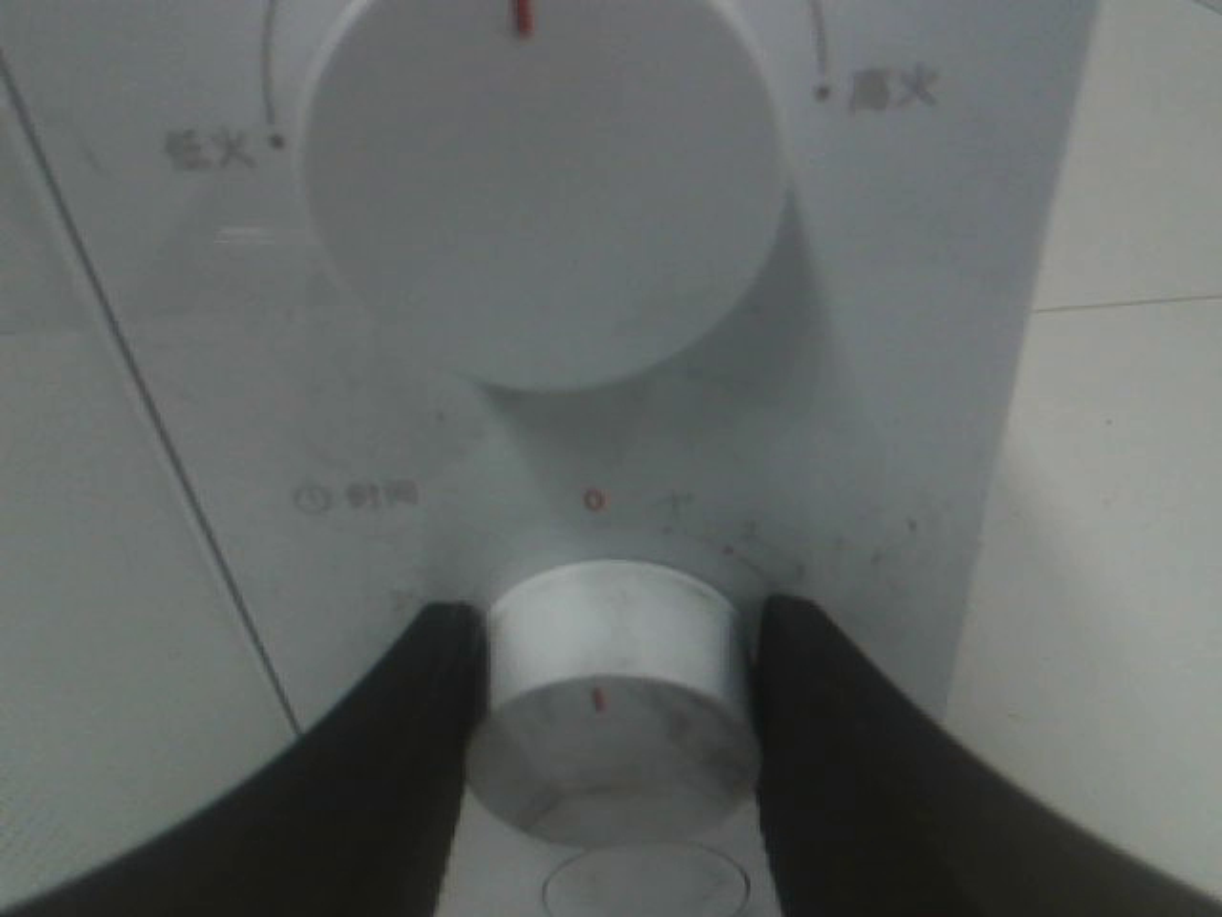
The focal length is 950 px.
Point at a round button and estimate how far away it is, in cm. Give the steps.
Position in the image: (545, 191)
Edge pixels: (304, 194), (783, 194)
Size in the image = 783 − 304 = 479 px
Physical size ≈ 3.6 cm
Distance = focal length × physical size / size in the image = 950 × 3.6 / 479 = 7.1 cm
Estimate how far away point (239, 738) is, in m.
0.14
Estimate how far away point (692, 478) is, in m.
0.11
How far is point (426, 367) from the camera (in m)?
0.10
